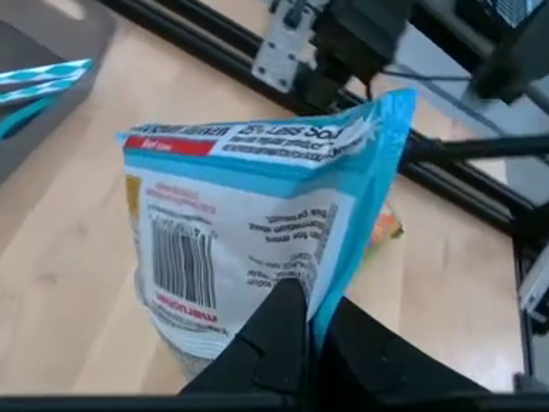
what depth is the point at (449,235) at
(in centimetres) 61.4
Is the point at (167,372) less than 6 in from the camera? no
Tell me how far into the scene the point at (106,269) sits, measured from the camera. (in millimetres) 382
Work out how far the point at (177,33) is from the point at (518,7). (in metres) 0.632
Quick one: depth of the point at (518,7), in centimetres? 83.2
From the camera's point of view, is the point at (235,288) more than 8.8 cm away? yes
